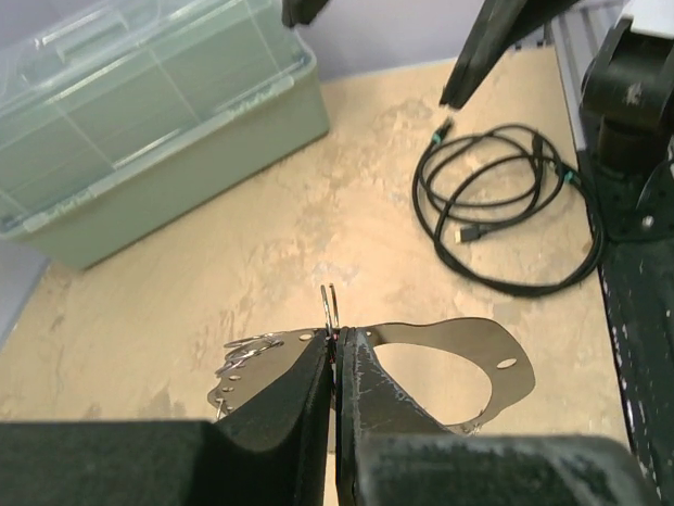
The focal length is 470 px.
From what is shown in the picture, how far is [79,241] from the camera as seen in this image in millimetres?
600

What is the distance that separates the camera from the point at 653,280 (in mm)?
393

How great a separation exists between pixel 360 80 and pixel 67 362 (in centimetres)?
54.1

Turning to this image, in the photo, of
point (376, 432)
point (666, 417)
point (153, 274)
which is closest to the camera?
point (376, 432)

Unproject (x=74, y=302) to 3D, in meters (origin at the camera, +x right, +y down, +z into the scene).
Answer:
(-0.339, 0.064, 0.622)

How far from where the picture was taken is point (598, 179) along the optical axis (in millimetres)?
456

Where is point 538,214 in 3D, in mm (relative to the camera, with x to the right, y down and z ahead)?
(211, -40, 473)

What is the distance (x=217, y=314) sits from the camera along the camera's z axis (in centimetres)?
53.5

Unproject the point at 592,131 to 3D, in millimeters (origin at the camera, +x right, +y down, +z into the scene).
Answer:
(287, -136, 505)

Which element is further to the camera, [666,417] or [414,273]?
[414,273]

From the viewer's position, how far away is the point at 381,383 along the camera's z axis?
3.86 inches

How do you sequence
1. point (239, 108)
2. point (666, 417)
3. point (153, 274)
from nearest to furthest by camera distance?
point (666, 417)
point (239, 108)
point (153, 274)

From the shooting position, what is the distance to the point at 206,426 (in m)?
0.04

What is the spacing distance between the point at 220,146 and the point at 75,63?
0.17 metres

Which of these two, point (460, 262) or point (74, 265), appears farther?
point (74, 265)

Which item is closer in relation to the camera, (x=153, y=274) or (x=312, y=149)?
(x=153, y=274)

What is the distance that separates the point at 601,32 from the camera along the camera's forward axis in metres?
0.59

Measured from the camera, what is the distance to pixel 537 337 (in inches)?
15.89

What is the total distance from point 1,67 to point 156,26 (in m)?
0.22

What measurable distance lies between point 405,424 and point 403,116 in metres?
0.59

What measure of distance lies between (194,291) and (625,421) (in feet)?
1.50

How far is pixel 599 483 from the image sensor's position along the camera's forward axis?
30mm

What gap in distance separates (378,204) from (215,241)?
0.699ft
